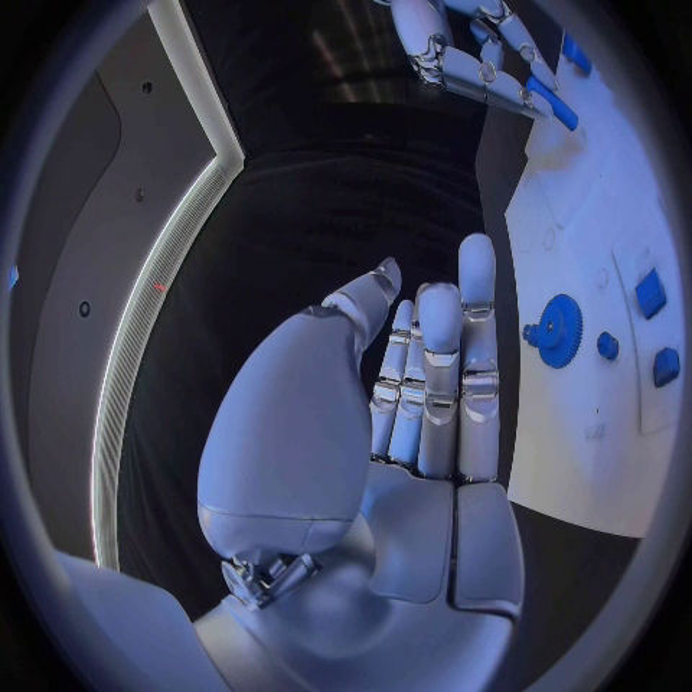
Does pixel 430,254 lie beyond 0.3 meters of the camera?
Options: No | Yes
Yes

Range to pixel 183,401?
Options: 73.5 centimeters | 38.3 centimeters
73.5 centimeters

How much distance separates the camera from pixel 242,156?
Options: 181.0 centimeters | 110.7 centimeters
110.7 centimeters

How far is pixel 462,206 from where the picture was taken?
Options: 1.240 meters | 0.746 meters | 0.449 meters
0.746 meters

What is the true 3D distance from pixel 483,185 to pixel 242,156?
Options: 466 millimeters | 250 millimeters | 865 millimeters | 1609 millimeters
1609 millimeters

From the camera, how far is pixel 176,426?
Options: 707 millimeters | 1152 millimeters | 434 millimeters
707 millimeters

